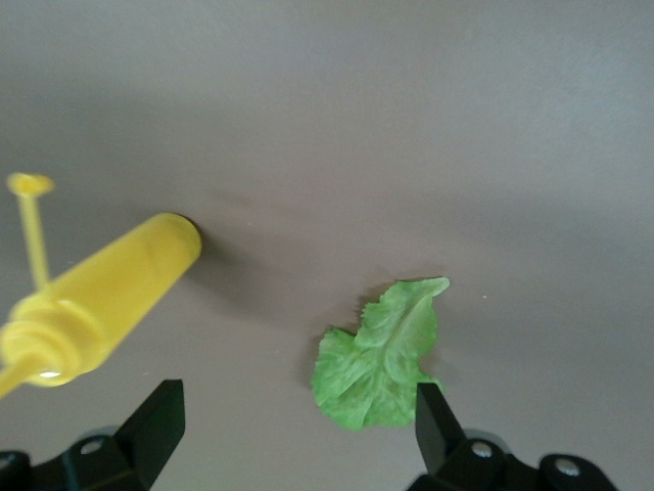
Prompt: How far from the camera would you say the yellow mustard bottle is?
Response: 7.0 inches

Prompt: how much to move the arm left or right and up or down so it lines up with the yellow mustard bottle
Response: 4.4 inches to the left, then 0.7 inches up

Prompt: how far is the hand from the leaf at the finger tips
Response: 7.5 inches

